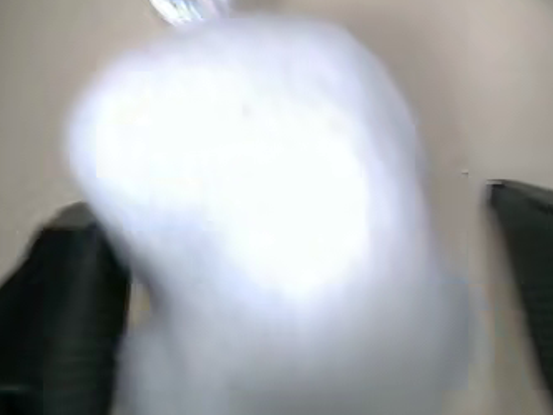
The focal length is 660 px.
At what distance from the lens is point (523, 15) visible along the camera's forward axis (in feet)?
0.335

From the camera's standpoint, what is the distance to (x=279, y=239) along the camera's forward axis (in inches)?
2.99

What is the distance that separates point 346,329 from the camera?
7.7 centimetres

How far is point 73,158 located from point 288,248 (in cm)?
2.9

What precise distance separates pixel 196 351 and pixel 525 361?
0.052 meters

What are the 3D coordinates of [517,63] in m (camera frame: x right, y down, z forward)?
(0.039, -0.023, 0.105)

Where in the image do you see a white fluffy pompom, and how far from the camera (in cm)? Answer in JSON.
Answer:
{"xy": [271, 233], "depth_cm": 7.6}

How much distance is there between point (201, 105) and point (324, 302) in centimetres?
2.8

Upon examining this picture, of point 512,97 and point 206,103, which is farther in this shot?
point 512,97

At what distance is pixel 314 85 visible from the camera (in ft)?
0.266

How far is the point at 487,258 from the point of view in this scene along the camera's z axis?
108 millimetres

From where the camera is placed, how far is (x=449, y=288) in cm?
8.7

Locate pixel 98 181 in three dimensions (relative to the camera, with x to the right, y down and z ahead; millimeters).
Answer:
(-21, -3, 77)

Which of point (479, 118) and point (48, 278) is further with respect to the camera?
point (479, 118)

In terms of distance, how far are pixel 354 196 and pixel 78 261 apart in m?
0.032

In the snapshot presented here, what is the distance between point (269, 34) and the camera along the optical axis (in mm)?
89

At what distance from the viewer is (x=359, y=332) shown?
7.8cm
